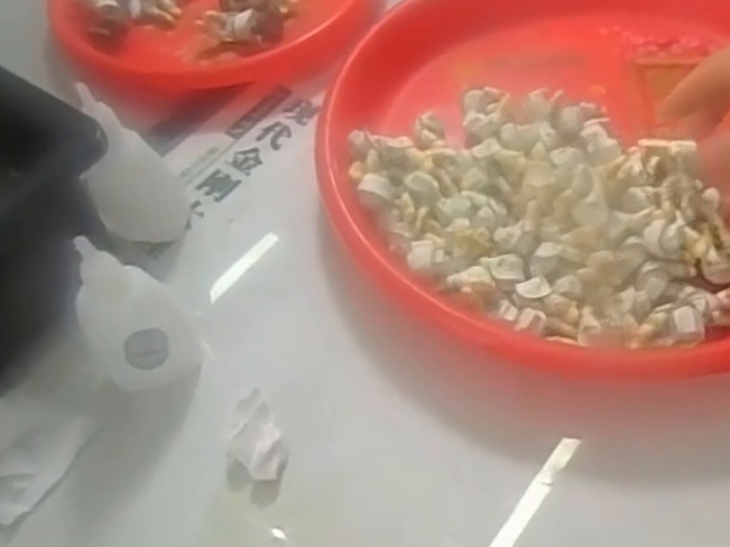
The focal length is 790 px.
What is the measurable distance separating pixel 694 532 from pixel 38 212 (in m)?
0.324

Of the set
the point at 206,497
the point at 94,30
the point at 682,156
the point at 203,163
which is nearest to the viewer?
the point at 206,497

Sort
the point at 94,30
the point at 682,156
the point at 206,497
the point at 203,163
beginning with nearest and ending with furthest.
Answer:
the point at 206,497, the point at 682,156, the point at 203,163, the point at 94,30

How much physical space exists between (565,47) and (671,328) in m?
0.214

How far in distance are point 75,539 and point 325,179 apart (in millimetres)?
195

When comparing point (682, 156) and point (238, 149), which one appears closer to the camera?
point (682, 156)

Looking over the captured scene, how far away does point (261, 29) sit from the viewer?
51.1 cm

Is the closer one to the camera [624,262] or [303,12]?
[624,262]

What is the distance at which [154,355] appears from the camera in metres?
0.370

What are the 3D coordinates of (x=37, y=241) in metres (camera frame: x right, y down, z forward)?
(-0.157, -0.016, 0.392)

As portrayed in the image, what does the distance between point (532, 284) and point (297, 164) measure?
0.166 meters

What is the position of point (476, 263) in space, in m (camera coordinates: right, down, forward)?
(0.054, -0.005, 0.384)

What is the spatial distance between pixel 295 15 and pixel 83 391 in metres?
0.282

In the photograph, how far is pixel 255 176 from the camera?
45.9 centimetres

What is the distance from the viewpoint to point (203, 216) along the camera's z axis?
44.5 cm

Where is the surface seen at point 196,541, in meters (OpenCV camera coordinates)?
(-0.070, 0.112, 0.344)

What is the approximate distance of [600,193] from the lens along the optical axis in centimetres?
37.3

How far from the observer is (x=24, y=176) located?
383mm

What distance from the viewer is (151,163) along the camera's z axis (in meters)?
0.408

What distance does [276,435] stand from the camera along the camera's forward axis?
1.162 ft

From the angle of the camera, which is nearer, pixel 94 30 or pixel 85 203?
pixel 85 203

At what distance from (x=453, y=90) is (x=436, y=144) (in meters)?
0.058

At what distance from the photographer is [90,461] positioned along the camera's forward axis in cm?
37.3
